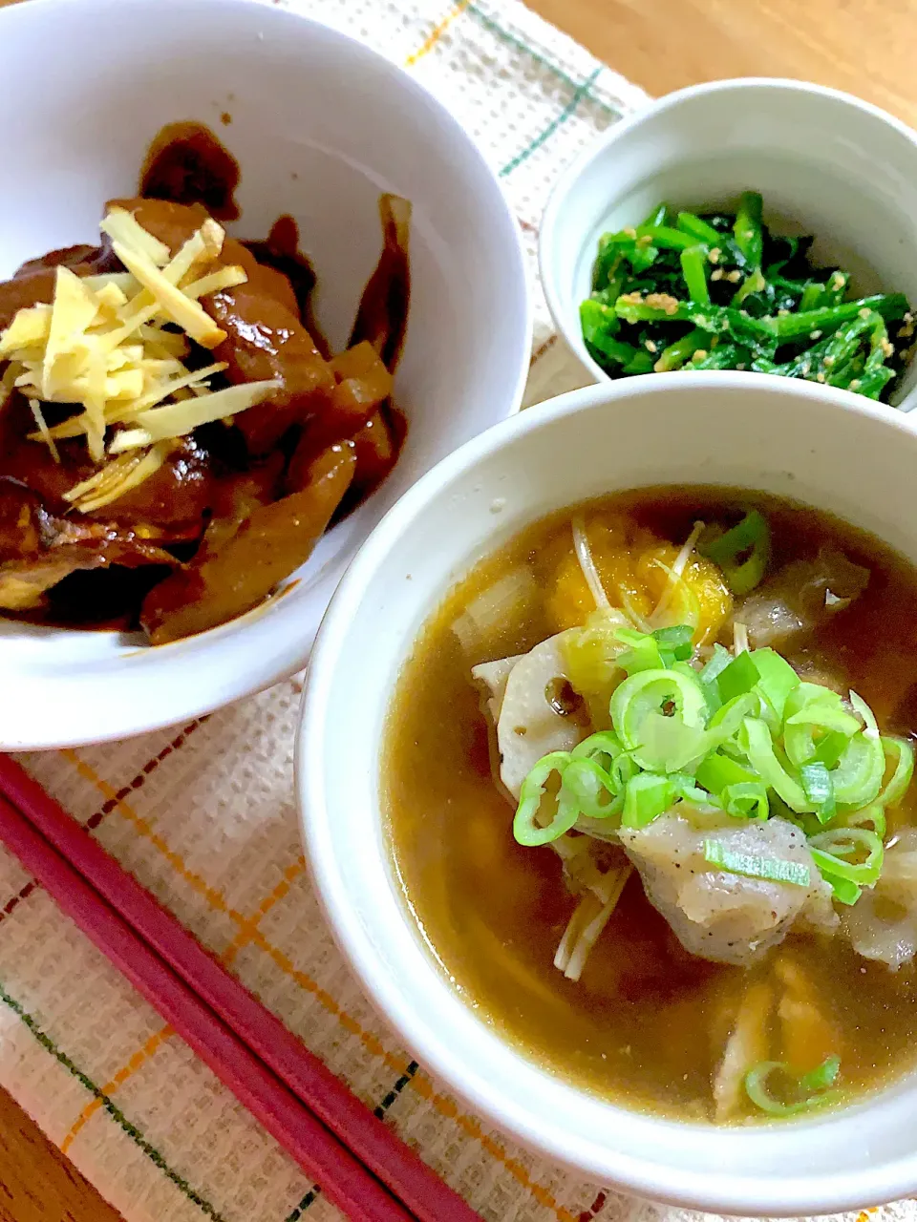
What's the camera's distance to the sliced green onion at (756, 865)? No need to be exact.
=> 30 centimeters
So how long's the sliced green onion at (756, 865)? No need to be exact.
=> 2 centimeters
